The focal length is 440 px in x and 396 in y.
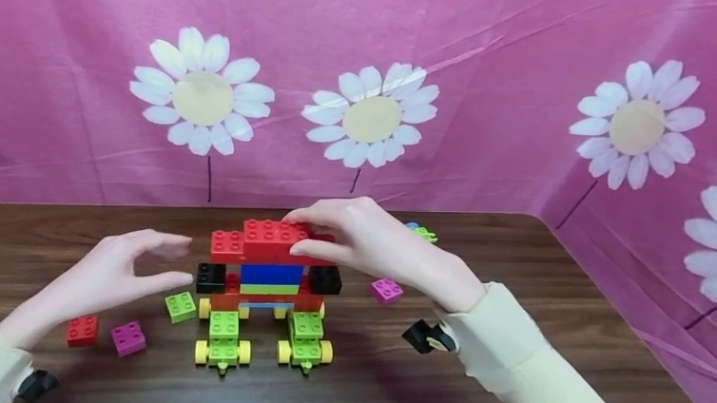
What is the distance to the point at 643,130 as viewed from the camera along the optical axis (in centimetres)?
67.4

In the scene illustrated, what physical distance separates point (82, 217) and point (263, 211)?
297 millimetres

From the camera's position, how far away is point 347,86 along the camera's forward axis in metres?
0.562

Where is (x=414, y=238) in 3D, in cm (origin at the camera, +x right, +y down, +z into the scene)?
(4.6, 3.5, 39.3)

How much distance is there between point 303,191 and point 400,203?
0.176 meters

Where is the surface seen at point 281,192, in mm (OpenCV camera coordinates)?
(-121, -16, 684)

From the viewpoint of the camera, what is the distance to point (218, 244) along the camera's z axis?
0.415 meters

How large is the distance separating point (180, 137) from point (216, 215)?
0.623ft

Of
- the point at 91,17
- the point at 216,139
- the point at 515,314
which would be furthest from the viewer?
the point at 216,139

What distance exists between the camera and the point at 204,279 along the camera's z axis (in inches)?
17.50

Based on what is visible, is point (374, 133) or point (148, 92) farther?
point (374, 133)

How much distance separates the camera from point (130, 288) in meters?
0.365

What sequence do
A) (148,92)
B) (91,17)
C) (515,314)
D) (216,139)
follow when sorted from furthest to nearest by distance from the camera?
(216,139) → (148,92) → (91,17) → (515,314)

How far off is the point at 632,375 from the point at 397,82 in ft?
1.616

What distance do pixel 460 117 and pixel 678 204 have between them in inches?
11.03

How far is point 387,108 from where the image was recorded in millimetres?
602

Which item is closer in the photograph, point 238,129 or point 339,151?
point 238,129

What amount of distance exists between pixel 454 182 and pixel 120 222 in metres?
0.553

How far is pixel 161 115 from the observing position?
534 mm

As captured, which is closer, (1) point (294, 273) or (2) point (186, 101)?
(1) point (294, 273)

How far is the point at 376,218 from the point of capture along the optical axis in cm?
39.0

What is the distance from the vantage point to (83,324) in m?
0.456

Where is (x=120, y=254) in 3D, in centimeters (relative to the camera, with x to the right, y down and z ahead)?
(-21.6, 5.5, 36.9)
